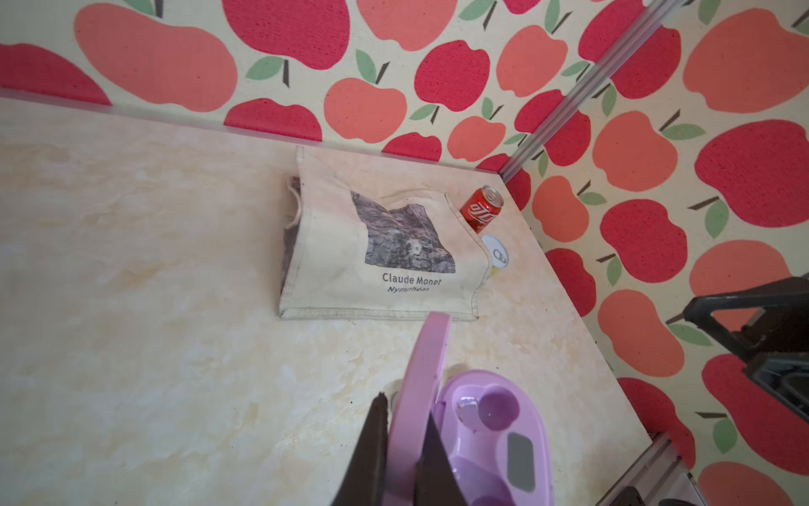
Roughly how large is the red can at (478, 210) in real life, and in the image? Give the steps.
Actual size ≈ 8.3 cm
Edges: (467, 222), (497, 192)
Size in the image = √((497 − 467)² + (222 − 192)²) = 42 px
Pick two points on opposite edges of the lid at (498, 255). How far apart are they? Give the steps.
Actual size ≈ 7.1 cm
Edges: (489, 234), (504, 267)
Size in the image = √((504 − 489)² + (267 − 234)²) = 36 px
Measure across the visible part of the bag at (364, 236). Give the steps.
Actual size ≈ 35.7 cm
Edges: (285, 231), (484, 245)
Size in the image = √((484 − 285)² + (245 − 231)²) = 199 px
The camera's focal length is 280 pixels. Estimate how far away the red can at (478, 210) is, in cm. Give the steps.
Distance = focal length × actual size / size in the image = 280 × 8.3 / 42 = 55.3 cm
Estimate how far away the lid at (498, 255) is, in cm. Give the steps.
Distance = focal length × actual size / size in the image = 280 × 7.1 / 36 = 55.2 cm
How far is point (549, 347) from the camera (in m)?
0.597
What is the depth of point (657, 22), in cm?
62.6
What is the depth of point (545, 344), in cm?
59.8
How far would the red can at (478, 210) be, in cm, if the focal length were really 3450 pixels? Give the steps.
Distance = focal length × actual size / size in the image = 3450 × 8.3 / 42 = 681.8 cm
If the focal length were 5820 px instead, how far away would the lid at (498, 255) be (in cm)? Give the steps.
Distance = focal length × actual size / size in the image = 5820 × 7.1 / 36 = 1147.8 cm
